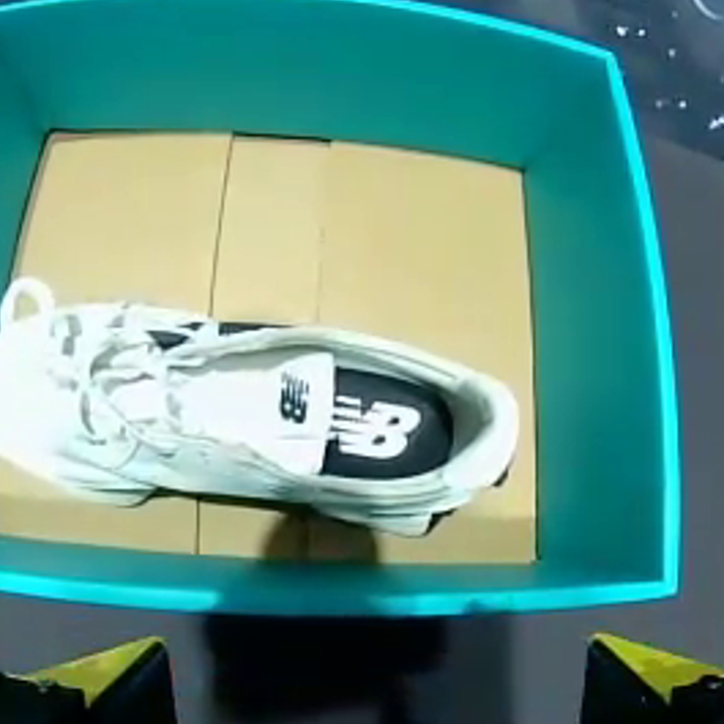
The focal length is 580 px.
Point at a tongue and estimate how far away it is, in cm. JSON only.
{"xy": [271, 405], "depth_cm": 24.5}
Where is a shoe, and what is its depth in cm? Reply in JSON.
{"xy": [113, 400], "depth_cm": 23.9}
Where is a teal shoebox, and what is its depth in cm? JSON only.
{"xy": [307, 64], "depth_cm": 28.7}
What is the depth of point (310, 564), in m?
0.317
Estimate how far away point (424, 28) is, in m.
0.256
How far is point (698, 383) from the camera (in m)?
0.407
